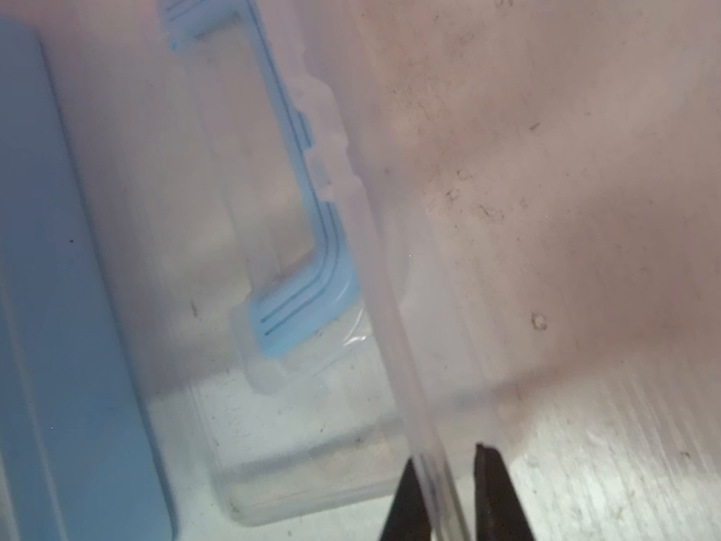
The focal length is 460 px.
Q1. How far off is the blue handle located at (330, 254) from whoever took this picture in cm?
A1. 15.5 cm

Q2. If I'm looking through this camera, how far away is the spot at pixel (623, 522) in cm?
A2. 11.7 cm

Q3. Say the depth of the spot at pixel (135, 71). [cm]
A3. 19.2 cm

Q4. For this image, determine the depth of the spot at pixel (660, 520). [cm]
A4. 11.2 cm

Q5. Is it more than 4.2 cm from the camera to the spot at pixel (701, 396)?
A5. yep

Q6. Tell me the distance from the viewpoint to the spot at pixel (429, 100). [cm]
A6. 13.1 cm

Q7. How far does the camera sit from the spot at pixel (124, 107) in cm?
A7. 19.8 cm

